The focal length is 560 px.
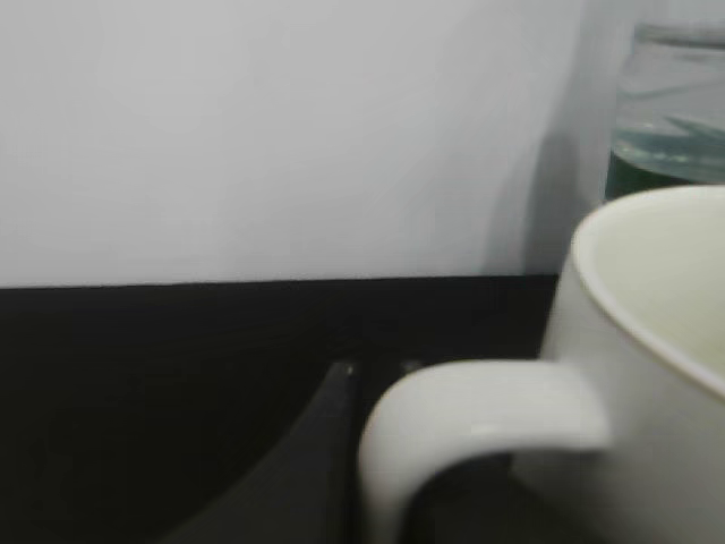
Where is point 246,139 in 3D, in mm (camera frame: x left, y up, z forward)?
(51, 50, 245)

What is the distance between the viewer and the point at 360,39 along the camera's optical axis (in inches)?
9.05

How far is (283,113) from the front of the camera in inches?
9.52

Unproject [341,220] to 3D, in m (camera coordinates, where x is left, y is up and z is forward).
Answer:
(0.010, 0.015, 0.259)

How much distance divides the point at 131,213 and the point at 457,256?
0.153 meters

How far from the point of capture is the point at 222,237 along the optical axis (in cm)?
26.1

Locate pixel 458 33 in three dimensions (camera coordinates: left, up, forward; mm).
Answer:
(-39, 90, 229)

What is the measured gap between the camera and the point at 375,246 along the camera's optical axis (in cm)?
26.5

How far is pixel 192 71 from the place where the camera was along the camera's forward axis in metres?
0.235

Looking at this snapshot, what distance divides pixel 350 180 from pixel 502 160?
69 millimetres

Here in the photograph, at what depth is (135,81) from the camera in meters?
0.236

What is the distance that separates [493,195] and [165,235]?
0.153m

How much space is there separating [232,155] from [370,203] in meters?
0.065

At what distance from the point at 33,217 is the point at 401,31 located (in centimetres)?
18.4

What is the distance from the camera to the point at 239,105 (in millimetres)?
240

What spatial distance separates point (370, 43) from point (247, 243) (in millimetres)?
105

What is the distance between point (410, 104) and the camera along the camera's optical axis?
0.240 metres

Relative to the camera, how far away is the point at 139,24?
8.94 inches
